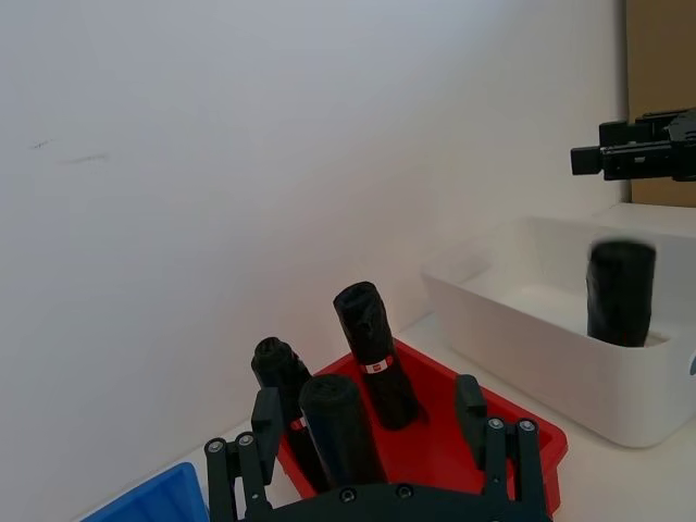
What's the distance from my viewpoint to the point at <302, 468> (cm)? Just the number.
37.7
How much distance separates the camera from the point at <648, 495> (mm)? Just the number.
323
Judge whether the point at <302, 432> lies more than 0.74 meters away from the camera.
no
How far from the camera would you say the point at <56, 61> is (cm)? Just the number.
38.8
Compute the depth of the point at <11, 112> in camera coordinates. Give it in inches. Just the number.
14.9
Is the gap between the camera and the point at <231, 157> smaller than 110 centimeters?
yes
